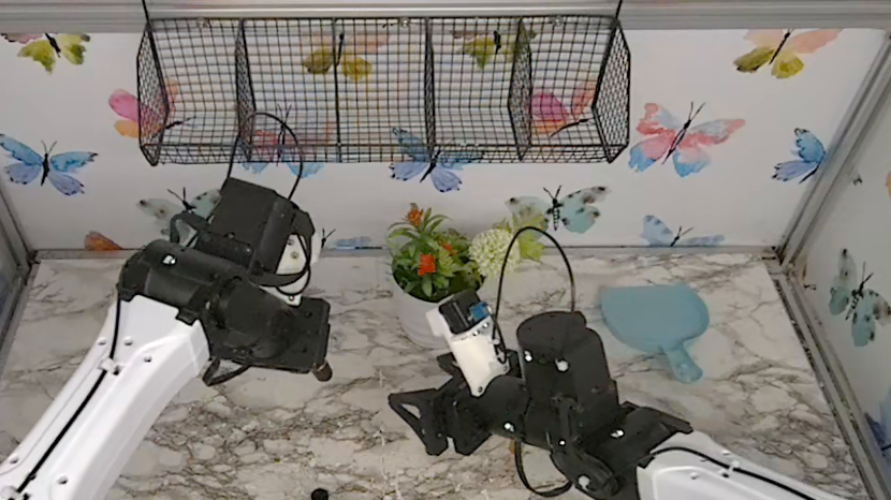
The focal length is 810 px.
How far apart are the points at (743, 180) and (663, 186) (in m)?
0.112
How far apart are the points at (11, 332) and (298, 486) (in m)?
0.522
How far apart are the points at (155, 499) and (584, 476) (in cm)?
55.4
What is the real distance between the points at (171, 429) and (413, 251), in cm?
38.5
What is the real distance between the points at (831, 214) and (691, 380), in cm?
36.8
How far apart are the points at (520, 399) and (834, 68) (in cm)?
67.6
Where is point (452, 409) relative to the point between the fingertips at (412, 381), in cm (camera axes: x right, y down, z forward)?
3.0, 1.9, -10.3
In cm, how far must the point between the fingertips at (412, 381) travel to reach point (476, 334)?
13.1
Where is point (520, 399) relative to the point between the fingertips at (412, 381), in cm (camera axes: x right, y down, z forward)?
8.9, 0.9, -11.6
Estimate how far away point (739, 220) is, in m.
1.231
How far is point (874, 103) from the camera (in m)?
1.037
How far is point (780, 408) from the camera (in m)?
1.060
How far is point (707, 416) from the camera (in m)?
1.052
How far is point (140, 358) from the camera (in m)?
0.521
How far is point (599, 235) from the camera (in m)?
1.247
